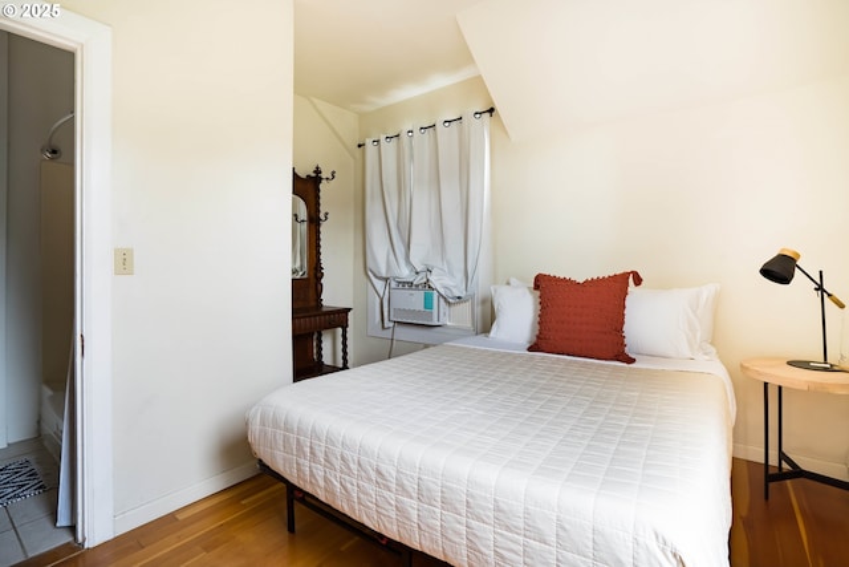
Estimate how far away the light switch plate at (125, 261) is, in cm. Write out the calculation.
Endpoints: (124, 247), (124, 275)
Actual size ≈ 11.7 cm
Size in pixels = 275 − 247 = 28 px
Focal length ≈ 410 px
Distance from the camera = focal length × actual size / size in pixels = 410 × 11.7 / 28 = 171.3 cm
